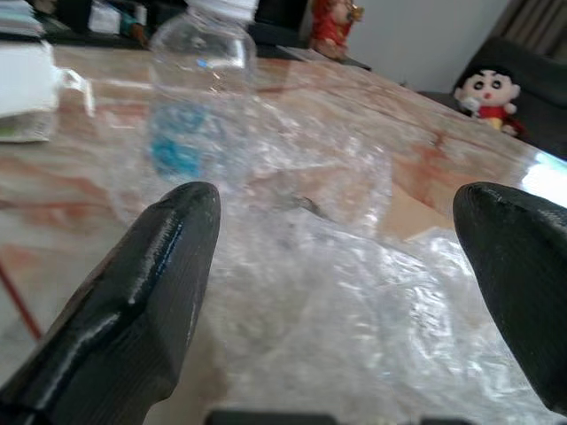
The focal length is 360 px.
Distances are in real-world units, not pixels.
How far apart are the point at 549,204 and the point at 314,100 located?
1.556 ft

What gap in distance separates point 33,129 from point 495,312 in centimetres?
28.1

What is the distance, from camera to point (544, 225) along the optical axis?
0.07 meters

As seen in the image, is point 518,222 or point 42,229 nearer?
point 518,222

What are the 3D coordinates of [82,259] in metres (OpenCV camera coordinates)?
(-0.098, 0.025, 0.173)

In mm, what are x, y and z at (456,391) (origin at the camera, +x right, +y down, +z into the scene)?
(68, 72, 138)

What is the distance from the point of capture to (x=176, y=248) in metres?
0.07

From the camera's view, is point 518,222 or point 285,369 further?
point 285,369

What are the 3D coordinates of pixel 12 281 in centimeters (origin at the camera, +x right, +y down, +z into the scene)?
(-11.8, 3.2, 15.5)

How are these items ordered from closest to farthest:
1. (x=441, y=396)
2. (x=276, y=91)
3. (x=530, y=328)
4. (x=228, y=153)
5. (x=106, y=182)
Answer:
(x=530, y=328), (x=441, y=396), (x=228, y=153), (x=106, y=182), (x=276, y=91)

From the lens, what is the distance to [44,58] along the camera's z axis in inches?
11.30

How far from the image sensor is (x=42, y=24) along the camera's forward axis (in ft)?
3.01

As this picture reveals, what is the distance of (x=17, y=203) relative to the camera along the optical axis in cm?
19.1

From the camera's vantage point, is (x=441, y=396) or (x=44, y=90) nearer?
(x=441, y=396)

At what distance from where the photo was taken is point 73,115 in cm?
27.4

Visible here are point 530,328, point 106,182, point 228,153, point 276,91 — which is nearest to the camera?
point 530,328

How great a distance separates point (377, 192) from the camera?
0.30 m

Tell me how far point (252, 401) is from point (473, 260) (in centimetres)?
9.4

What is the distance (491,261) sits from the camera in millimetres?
84

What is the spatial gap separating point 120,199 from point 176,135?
0.273 ft

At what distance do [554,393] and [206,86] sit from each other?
0.483ft

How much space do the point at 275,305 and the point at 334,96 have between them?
482mm

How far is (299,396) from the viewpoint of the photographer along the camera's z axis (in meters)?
0.14
